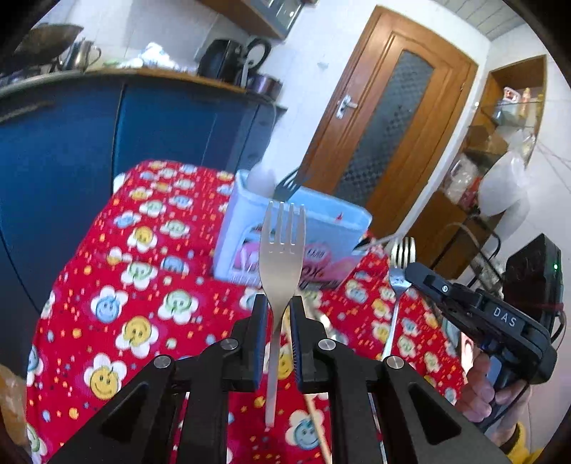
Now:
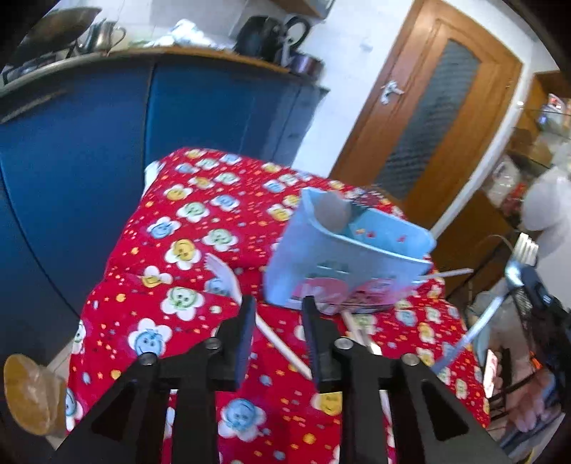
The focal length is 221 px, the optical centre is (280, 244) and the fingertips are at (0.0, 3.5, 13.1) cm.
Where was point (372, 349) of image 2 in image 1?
[322, 322]
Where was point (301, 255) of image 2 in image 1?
[236, 225]
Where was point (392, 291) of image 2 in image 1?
[332, 261]
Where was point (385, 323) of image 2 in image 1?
[333, 297]
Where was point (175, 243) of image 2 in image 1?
[137, 231]
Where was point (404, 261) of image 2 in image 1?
[336, 227]
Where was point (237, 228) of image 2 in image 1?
[190, 221]
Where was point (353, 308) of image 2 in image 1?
[301, 283]
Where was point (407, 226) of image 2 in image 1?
[345, 207]
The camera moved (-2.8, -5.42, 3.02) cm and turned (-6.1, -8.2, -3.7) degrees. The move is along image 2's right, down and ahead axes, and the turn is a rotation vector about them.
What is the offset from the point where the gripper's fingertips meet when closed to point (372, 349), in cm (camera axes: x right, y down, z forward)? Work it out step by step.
Match in image 1: (322, 322)
Lens distortion: too large to triangulate
Estimated depth ≈ 21.3 cm
Right of the camera ≈ 10.4 cm
Down from the camera ≈ 11.9 cm
From the fingertips = (right, down, depth) - fingertips = (10.4, 11.9, 21.3) - (0.0, 3.5, 13.1) = (10.4, 8.4, 8.2) cm
Would closing now pinch that exact spot? no
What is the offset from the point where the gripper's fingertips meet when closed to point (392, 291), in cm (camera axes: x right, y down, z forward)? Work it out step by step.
Match in image 1: (332, 261)
Lens distortion: too large to triangulate
Estimated depth ≈ 22.7 cm
Right of the camera ≈ 12.9 cm
Down from the camera ≈ 5.4 cm
From the fingertips = (right, down, depth) - fingertips = (12.9, 5.4, 22.7) - (0.0, 3.5, 13.1) = (12.9, 1.9, 9.6) cm
Would closing now pinch that exact spot? no
